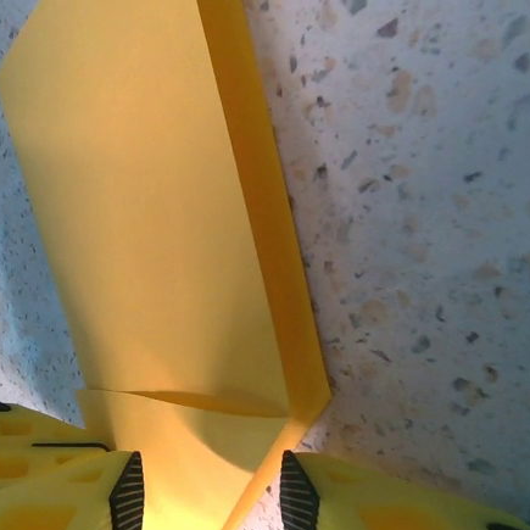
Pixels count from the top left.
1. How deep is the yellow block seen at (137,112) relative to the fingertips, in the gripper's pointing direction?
Approx. 4 centimeters.
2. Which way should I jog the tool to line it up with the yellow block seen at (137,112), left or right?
Left.
